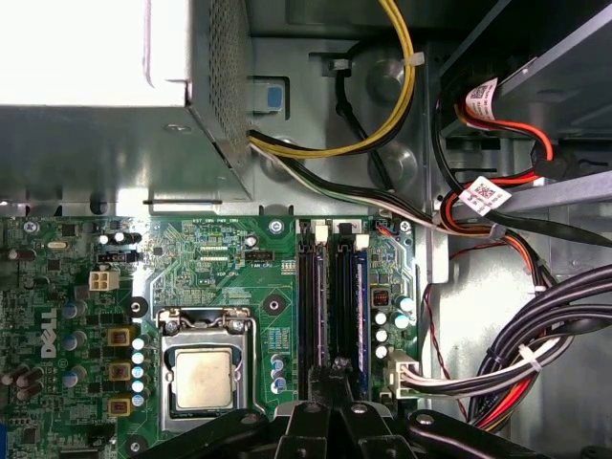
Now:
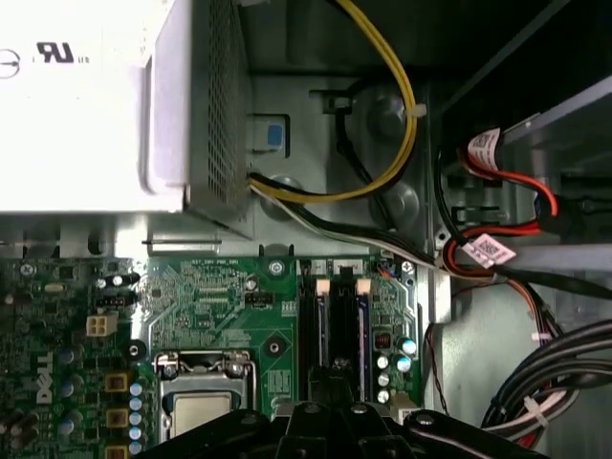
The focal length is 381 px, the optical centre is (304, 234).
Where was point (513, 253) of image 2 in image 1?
[509, 195]
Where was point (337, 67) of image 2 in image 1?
[336, 28]
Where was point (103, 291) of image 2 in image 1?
[105, 247]
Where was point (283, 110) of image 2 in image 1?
[283, 72]
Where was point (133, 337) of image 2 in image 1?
[135, 294]
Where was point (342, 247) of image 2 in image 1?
[341, 207]
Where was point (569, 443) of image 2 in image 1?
[563, 402]
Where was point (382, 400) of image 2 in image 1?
[379, 355]
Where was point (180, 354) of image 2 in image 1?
[181, 310]
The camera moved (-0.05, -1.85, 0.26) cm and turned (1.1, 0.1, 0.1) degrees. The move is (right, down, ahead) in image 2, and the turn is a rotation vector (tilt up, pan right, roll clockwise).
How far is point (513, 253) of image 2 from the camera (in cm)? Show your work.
In image 1: (509, 195)
Lens distortion: small
With the camera's turn undone = (509, 195) rotated by (-1.1, -0.1, -0.1) degrees = (508, 202)
Parallax in y = 202 - 253 = -51 px
Pixels from centre = 202 - 234 = -32 px
Depth = (focal length × move down - pixels from centre × move ahead) / parallax = (381 × (-1.85) - (-32) × 0.26) / (-51) = (-704.85 - (-8.32)) / (-51) = -696.53 / (-51) = 13.7 cm
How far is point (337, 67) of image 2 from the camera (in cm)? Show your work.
In image 1: (336, 28)
Lens distortion: small
With the camera's turn undone = (336, 28) rotated by (-1.1, -0.1, -0.1) degrees = (335, 37)
Parallax in y = 37 - 67 = -30 px
Pixels from centre = 37 - 234 = -197 px
Depth = (focal length × move down - pixels from centre × move ahead) / parallax = (381 × (-1.85) - (-197) × 0.26) / (-30) = (-704.85 - (-51.22)) / (-30) = -653.63 / (-30) = 21.8 cm
